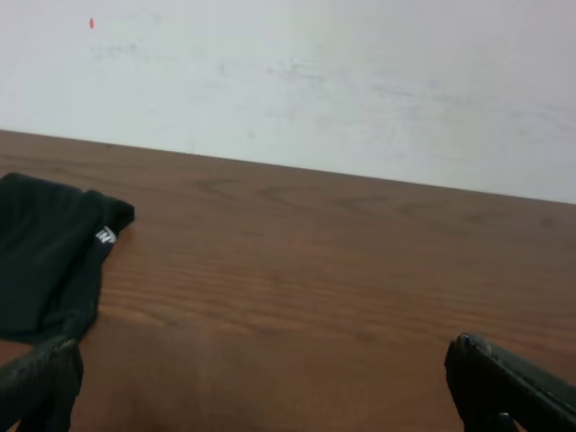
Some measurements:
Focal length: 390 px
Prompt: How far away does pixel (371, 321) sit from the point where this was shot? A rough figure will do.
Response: 357mm, roughly.

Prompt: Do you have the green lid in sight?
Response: No.

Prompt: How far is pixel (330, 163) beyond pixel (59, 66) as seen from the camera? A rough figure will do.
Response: Roughly 112mm.

